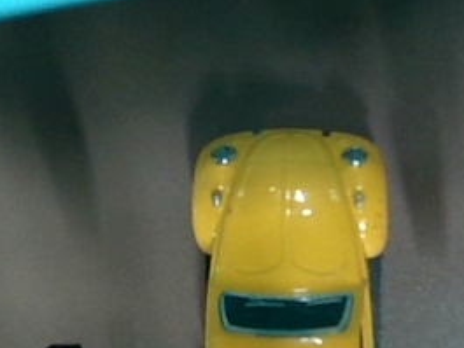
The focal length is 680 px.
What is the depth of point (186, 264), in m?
0.183
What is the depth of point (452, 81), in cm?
17.3
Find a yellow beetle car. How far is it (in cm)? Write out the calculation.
Position in the image: (289, 200)
Edge pixels: (205, 328), (373, 328)
Size in the image = 373 - 205 = 168 px
Real size: about 3.9 cm
Depth = focal length * real size / size in the image = 680 * 3.9 / 168 = 15.8 cm
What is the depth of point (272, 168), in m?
0.159
